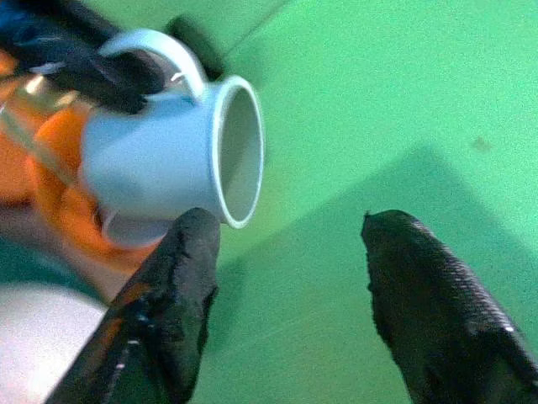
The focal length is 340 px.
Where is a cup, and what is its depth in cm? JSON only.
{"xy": [178, 156], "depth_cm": 16.3}
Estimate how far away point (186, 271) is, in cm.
7.1
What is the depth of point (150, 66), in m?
0.16
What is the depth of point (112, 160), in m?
0.17
